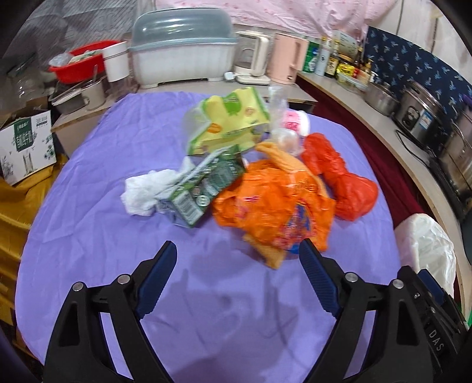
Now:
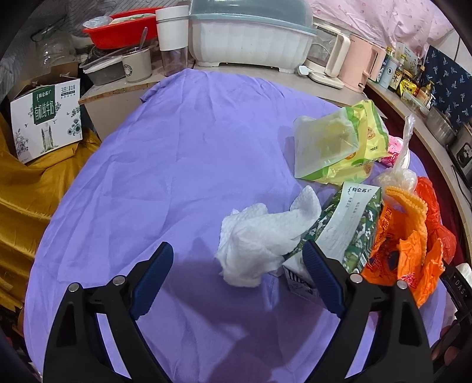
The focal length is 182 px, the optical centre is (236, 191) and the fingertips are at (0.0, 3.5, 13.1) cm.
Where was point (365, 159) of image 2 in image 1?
[241, 130]
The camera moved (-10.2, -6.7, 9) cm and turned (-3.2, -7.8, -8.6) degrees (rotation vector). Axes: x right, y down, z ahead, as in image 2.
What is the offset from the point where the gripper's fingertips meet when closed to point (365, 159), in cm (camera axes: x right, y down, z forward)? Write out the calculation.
Same point in image 1: (241, 130)
Lens distortion: too large to triangulate
Depth by eye ≈ 17.0 cm
Right of the camera ≈ 15.0 cm
Down from the camera ≈ -3.7 cm
Offset = (right, down, depth) - fingertips = (15.0, -3.7, 17.0) - (0.0, 3.5, 13.1) = (15.0, -7.2, 3.9) cm
Would closing now pinch that exact spot? no
